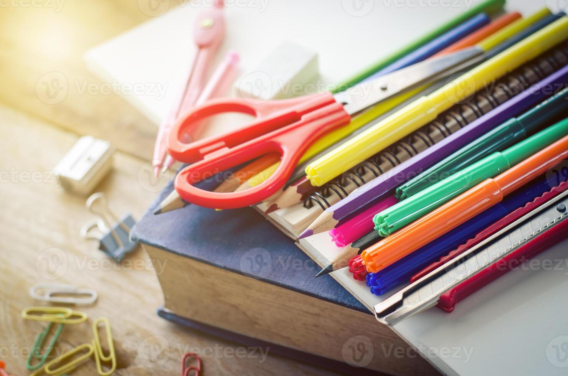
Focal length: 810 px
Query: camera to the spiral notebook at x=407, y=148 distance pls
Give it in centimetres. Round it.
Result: 35 cm
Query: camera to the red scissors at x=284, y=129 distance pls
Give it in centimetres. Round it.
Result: 35 cm
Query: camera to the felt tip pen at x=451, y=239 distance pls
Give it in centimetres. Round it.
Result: 32 cm
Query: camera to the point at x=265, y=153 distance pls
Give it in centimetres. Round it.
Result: 36 cm
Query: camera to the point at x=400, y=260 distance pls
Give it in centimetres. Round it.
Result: 32 cm
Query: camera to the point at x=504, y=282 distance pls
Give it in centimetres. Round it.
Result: 32 cm
